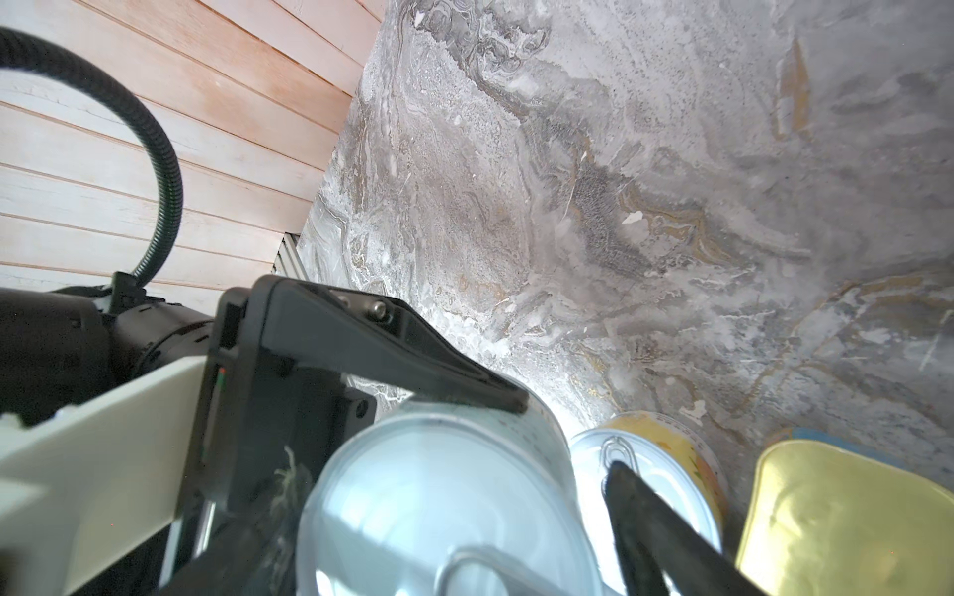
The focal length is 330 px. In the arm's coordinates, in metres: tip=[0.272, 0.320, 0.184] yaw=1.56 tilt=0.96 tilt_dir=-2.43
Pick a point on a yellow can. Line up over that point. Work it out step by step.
Yellow can: at (651, 425)
Going straight down, the gripper lands at: (593, 425)
Offset right in the image ≈ 0.021 m
Offset up in the image ≈ -0.001 m
Image right, in the arm's axes = (cos(yaw), sin(yaw)) = (cos(1.56), sin(1.56)) = (0.011, 1.000)
Image up, in the arm's axes = (-sin(yaw), cos(yaw)) = (-1.000, 0.011)
Move = offset right × image right + offset up × image up = 0.021 × (0.011, 1.000) + (-0.001) × (-1.000, 0.011) = (0.001, 0.021) m
New position = tip + move = (0.272, 0.320) + (0.001, 0.021) = (0.273, 0.341) m
Distance to move = √(0.001² + 0.021²) = 0.021 m
Lined up before moving (within 0.02 m)? 0.021 ≥ 0.02, so no
